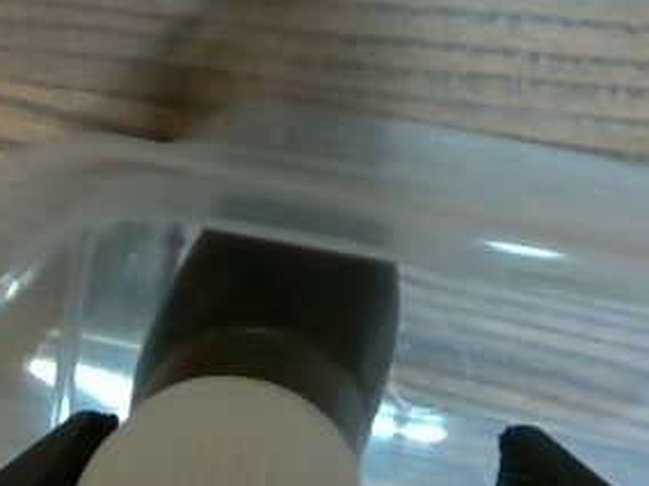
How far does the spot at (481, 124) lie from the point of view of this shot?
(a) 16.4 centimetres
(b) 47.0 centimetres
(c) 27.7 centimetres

(a)

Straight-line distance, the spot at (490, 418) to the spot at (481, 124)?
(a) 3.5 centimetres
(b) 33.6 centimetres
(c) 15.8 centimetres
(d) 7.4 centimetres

(d)

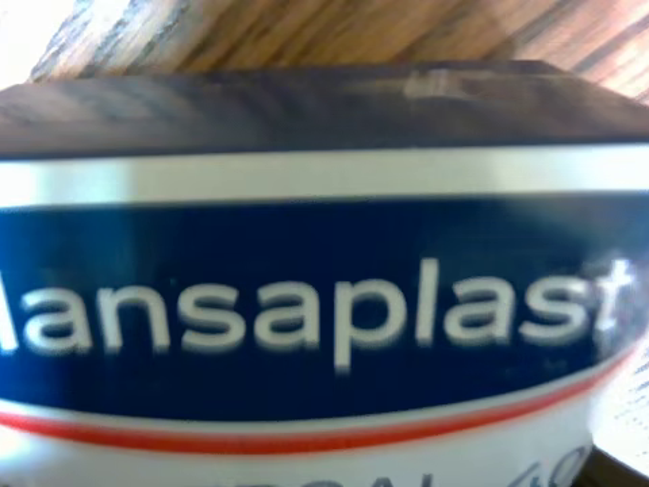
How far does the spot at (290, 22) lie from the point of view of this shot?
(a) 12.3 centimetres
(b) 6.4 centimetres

(b)

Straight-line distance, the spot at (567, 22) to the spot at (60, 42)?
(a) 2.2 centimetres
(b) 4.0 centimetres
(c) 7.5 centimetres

(c)

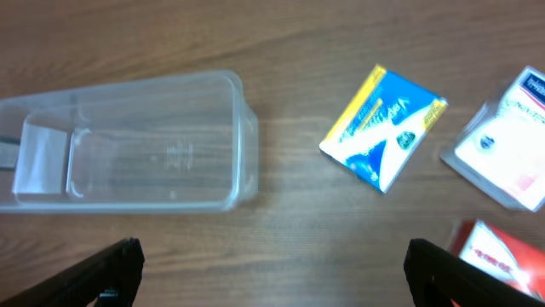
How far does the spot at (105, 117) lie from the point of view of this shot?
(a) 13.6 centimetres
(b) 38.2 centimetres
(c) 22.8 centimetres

(b)

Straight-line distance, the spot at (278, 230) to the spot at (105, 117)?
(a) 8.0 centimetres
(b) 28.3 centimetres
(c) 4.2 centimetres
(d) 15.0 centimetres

(b)

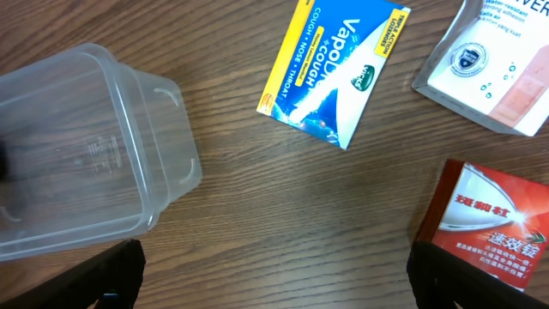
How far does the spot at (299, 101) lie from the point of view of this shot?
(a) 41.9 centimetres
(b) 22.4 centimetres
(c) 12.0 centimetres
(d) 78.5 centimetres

(b)

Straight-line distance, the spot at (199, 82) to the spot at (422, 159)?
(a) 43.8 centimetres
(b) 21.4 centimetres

(b)

